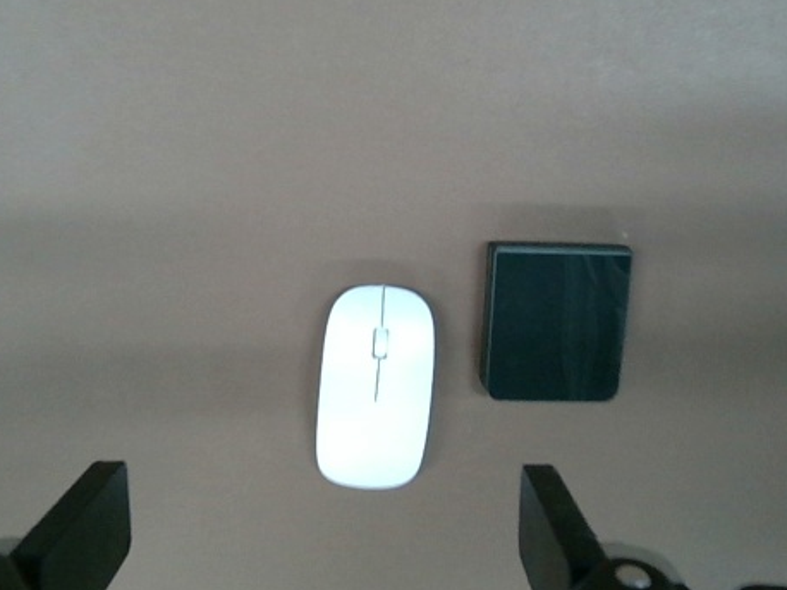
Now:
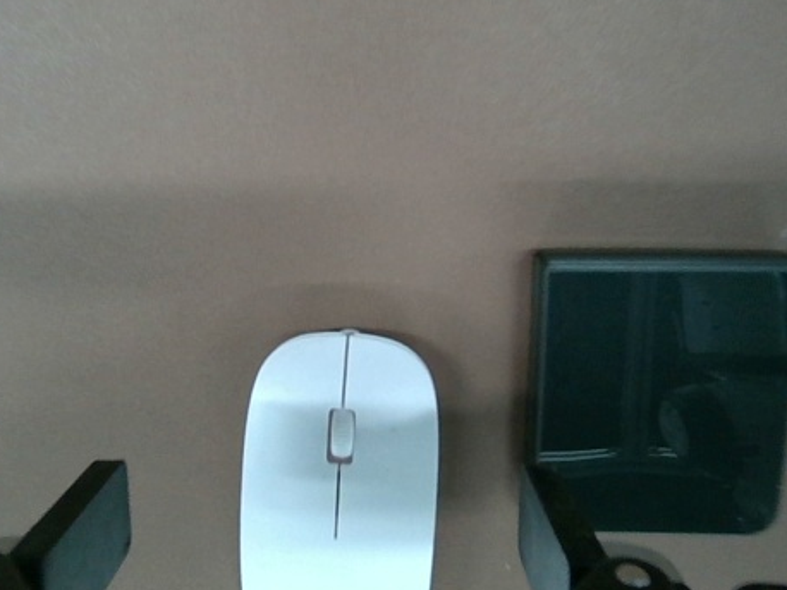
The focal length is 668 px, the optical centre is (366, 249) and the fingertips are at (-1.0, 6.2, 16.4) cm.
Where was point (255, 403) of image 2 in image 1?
[330, 324]
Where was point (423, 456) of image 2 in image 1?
[426, 356]
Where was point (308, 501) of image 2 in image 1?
[360, 381]
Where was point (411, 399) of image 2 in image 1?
[419, 325]
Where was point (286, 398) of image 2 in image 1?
[348, 321]
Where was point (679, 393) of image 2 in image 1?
[565, 326]
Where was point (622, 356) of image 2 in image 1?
[535, 304]
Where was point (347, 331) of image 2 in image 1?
[383, 285]
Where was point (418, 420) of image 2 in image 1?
[423, 336]
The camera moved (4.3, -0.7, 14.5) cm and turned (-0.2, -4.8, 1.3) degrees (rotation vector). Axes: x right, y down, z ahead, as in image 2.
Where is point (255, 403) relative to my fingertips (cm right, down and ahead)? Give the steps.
Match in image 1: (330, 324)
Lens distortion: small
Without the rotation = (330, 324) rotated by (0.2, 4.8, -1.3) degrees = (388, 322)
Parallax in x = 388 - 255 = 133 px
Pixels from centre = 388 - 366 = 22 px
Depth = (focal length * move right - pixels from centre * move ahead) / parallax = (668 * 4.3 - 22 * 14.5) / 133 = (2872.4 - 319) / 133 = 2553.4 / 133 = 19.2 cm
Right of the camera = (x - centre x) * depth / focal length = (255 - 366) * 19.2 / 668 = -3.2 cm
Down from the camera = (y - centre y) * depth / focal length = (403 - 249) * 19.2 / 668 = 4.4 cm
From the fingertips = (right, down, depth) - fingertips = (-3.2, 4.4, 19.2) - (-1.0, 6.2, 16.4) = (-2.2, -1.8, 2.8) cm
Would the fingertips close on that exact spot? no
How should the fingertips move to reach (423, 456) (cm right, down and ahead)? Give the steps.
Match in image 1: (426, 356)
Lens distortion: small
Without the rotation = (426, 356) rotated by (0.2, 4.8, -1.3) degrees = (485, 353)
Parallax in y = 353 - 456 = -103 px
Pixels from centre = 353 - 249 = 104 px
Depth = (focal length * move down - pixels from centre * move ahead) / parallax = (668 * (-0.7) - 104 * 14.5) / (-103) = (-467.6 - 1508) / (-103) = -1975.6 / (-103) = 19.2 cm
Right of the camera = (x - centre x) * depth / focal length = (423 - 366) * 19.2 / 668 = 1.6 cm
Down from the camera = (y - centre y) * depth / focal length = (456 - 249) * 19.2 / 668 = 5.9 cm
From the fingertips = (right, down, depth) - fingertips = (1.6, 5.9, 19.2) - (-1.0, 6.2, 16.4) = (2.6, -0.3, 2.8) cm
Would the fingertips close on that exact spot? no
